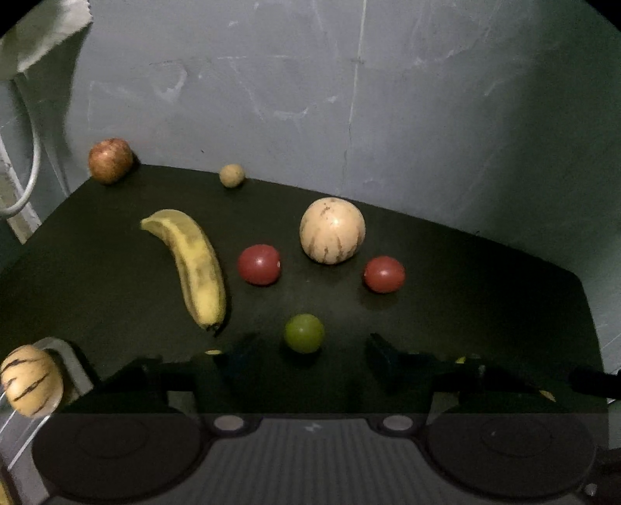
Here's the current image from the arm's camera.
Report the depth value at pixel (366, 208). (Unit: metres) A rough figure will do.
0.29m.
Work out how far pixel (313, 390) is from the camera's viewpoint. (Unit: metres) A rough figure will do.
0.17m.
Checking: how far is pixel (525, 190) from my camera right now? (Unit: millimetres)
227mm.
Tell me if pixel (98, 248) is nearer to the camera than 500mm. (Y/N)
Y.
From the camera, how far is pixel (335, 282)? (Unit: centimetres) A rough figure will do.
23cm.
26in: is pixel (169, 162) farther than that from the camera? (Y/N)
N.
